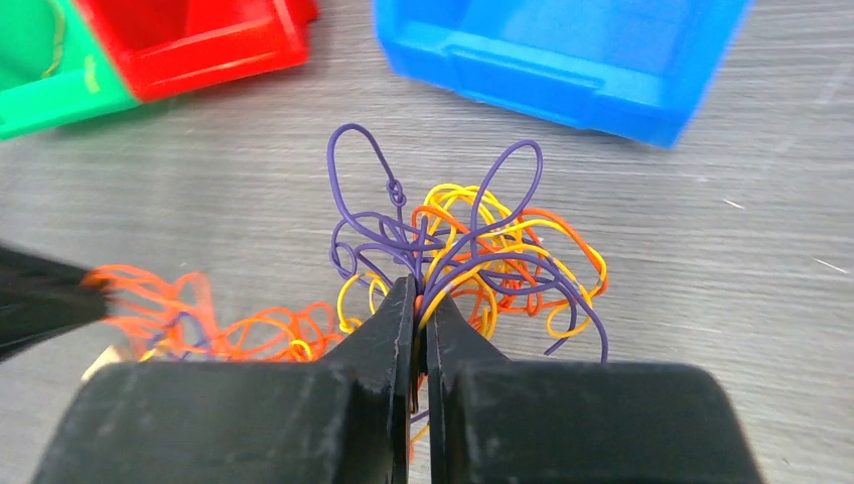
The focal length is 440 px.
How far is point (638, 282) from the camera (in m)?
0.214
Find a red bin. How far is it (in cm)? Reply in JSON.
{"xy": [185, 45], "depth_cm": 26.1}
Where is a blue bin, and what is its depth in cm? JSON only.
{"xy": [594, 65], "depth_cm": 18.9}
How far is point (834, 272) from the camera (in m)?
0.197
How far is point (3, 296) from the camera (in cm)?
17.4
